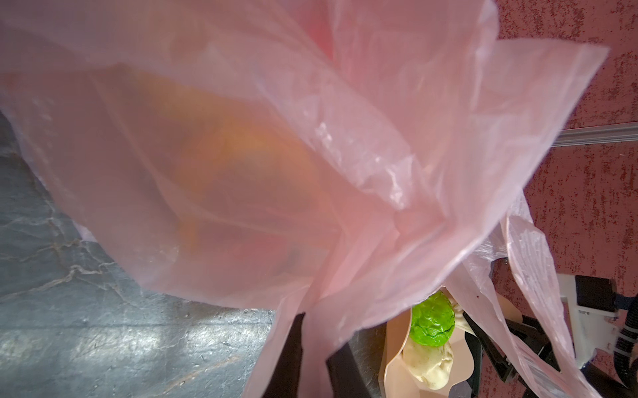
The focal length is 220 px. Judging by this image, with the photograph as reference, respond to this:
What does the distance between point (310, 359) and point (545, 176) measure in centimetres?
89.7

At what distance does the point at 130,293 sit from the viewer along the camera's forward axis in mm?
149

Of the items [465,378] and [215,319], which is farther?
[465,378]

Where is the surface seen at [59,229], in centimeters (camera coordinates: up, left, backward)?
(-1.7, 14.6, -12.8)

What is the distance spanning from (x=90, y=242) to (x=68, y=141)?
5.7cm

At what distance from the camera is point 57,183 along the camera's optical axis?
126 mm

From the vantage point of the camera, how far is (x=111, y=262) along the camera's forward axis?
142 mm

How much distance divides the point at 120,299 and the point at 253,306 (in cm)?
9.2

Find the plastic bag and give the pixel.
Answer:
(345, 154)

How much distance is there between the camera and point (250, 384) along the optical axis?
7.70 inches

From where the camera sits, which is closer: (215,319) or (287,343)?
(287,343)

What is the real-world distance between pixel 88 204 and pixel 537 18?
2.104 feet

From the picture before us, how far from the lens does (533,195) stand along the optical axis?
66.3cm

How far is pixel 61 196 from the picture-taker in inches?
5.00

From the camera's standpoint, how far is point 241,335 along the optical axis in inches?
7.76

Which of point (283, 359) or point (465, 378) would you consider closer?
point (283, 359)

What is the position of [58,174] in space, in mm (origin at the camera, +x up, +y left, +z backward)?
(12, 145, -126)

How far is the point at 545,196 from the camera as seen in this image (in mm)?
645
